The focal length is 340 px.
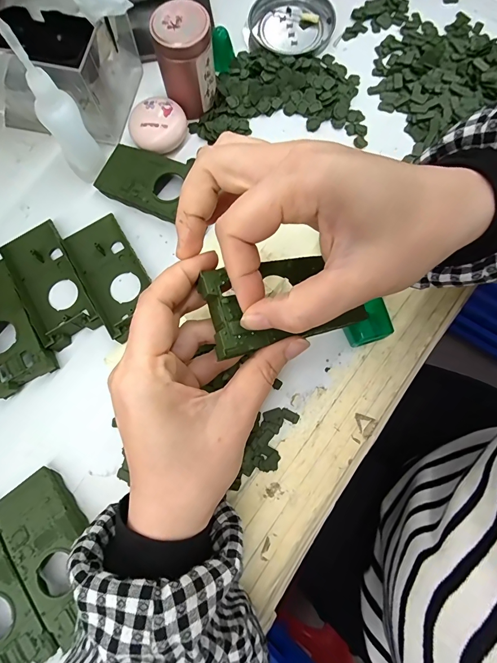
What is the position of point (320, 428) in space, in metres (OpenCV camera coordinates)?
(0.054, 0.072, 0.250)

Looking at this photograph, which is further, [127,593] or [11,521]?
[11,521]

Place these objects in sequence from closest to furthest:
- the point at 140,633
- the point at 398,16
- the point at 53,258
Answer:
1. the point at 140,633
2. the point at 53,258
3. the point at 398,16

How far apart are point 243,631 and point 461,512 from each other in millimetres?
159

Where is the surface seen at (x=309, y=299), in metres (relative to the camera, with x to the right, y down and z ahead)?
(0.027, -0.014, 0.150)

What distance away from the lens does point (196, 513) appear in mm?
154

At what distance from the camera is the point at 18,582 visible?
0.213 meters

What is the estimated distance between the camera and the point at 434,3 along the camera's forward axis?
33.8 cm

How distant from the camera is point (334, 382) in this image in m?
0.257

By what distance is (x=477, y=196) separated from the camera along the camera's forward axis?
14.9 centimetres

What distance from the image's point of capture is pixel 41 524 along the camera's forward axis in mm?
223

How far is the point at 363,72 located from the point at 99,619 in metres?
0.438

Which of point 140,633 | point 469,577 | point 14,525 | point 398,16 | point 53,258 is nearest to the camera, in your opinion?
point 140,633

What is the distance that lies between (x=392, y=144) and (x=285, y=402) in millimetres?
243

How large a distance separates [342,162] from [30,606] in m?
0.310

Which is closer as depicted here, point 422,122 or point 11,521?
point 11,521

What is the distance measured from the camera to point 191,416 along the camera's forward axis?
0.156 meters

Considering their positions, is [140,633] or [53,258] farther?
[53,258]

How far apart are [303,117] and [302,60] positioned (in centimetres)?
5.0

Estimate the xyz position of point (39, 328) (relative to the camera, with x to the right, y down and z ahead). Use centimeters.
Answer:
(-15.9, -0.2, 25.4)

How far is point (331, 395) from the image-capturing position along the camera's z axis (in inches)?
10.03

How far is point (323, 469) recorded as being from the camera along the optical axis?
24.3 centimetres

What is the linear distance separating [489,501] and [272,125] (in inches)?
13.28
